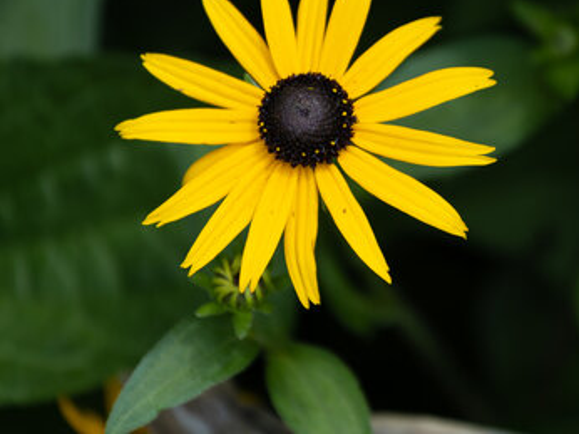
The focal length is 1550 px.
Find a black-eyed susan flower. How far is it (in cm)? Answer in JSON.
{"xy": [305, 128], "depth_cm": 25.5}
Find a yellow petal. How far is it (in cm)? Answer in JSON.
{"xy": [194, 126], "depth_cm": 25.3}
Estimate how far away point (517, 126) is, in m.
0.305
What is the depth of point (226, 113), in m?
0.258
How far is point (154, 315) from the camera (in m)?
0.322
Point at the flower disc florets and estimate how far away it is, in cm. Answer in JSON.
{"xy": [307, 119], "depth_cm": 25.6}
